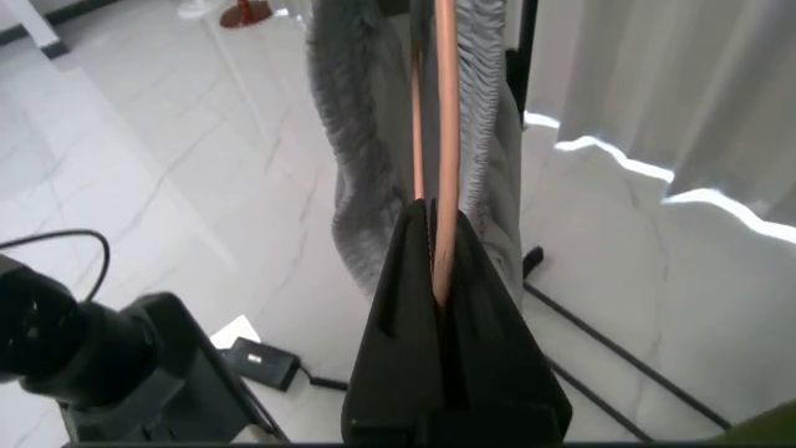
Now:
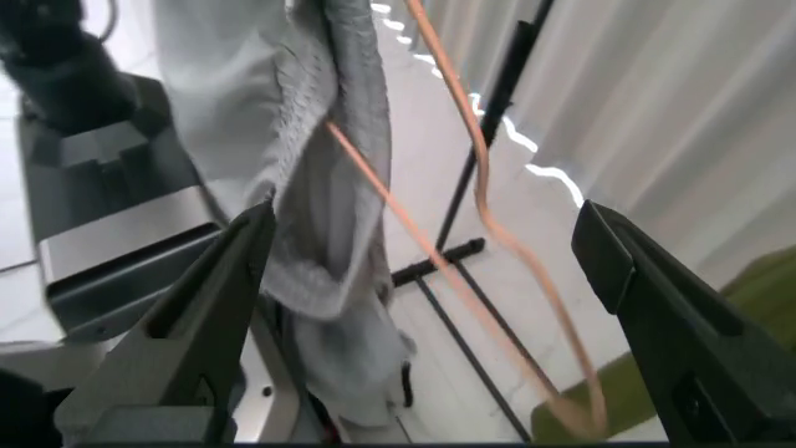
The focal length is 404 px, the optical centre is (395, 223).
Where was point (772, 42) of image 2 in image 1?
out of view
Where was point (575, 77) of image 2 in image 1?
[573, 43]
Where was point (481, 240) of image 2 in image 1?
[539, 250]
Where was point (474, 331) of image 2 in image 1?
[568, 351]
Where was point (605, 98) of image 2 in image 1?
[613, 52]
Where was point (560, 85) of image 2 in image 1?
[559, 54]
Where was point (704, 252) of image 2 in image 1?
[792, 176]
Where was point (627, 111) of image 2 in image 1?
[643, 57]
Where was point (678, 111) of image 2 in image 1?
[704, 40]
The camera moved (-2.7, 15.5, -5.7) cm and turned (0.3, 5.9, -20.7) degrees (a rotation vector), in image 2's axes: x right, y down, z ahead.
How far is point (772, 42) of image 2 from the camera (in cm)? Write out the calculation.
Match in image 1: out of view, so can't triangulate
Depth ≈ 93.4 cm
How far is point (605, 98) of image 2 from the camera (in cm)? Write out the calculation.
Match in image 1: (613, 52)
Lens distortion: small
With the camera's turn undone = (613, 52) rotated by (-0.3, -5.9, 20.7) degrees = (605, 140)
Shift in y = 140 − 98 = 42 px
Pixels from centre = 140 − 223 = -83 px
Depth = (focal length × move down − pixels from centre × move ahead) / shift = (404 × 15.5 − (-83) × (-5.7)) / 42 = (6262 − 473.1) / 42 = 5788.9 / 42 = 137.8 cm
